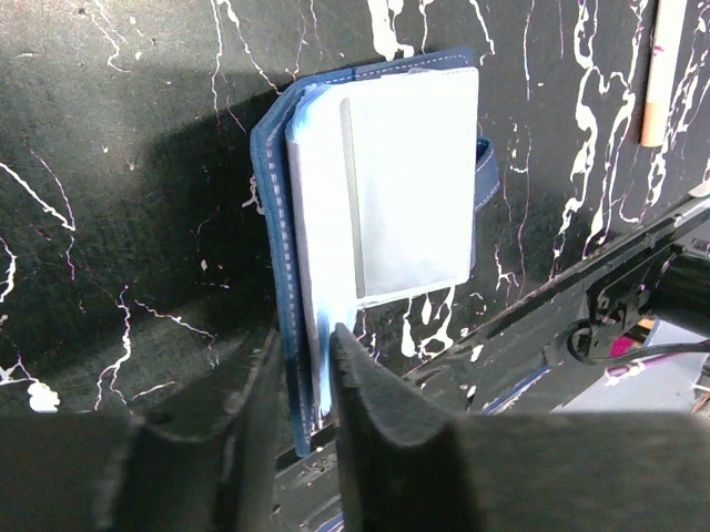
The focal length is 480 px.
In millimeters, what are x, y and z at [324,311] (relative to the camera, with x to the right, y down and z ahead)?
(-9, 13, 136)

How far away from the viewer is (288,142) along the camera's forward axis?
111 mm

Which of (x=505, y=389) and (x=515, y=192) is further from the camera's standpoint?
(x=505, y=389)

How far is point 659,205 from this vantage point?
15.91 inches

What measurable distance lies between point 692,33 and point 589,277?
173 millimetres

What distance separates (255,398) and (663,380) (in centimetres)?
65.2

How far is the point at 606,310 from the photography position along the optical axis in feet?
1.31

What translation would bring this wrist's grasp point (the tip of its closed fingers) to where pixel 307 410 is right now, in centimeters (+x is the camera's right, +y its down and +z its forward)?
(0.2, 2.4, -0.7)

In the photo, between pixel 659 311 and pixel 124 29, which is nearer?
pixel 124 29

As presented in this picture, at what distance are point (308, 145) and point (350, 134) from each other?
0.209 ft

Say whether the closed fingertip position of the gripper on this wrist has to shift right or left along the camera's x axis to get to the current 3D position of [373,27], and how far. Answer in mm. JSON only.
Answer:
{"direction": "right", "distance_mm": 23}

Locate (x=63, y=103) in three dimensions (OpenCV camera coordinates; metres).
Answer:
(-0.082, -0.046, 0.128)

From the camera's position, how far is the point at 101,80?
0.13m

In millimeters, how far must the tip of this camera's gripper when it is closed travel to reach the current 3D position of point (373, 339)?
102

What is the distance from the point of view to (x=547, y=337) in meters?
0.37

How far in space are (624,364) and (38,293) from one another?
19.96 inches

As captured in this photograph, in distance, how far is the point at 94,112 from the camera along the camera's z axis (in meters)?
0.13

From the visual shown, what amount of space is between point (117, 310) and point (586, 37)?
27.0cm

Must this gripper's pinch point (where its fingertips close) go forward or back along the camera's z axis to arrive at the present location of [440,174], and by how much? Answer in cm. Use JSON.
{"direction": "forward", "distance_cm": 4.2}

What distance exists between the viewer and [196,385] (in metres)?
0.09

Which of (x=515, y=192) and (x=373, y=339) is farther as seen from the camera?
(x=515, y=192)

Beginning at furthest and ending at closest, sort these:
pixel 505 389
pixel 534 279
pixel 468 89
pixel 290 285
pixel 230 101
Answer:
pixel 505 389, pixel 534 279, pixel 468 89, pixel 230 101, pixel 290 285

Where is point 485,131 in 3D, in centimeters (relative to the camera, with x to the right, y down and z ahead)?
(6.4, -6.6, 24.3)

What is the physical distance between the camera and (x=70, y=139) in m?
0.13

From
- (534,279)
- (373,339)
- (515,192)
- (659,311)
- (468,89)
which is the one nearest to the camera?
(468,89)

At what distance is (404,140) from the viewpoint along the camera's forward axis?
18.2 centimetres

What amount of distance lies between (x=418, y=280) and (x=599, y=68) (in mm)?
179
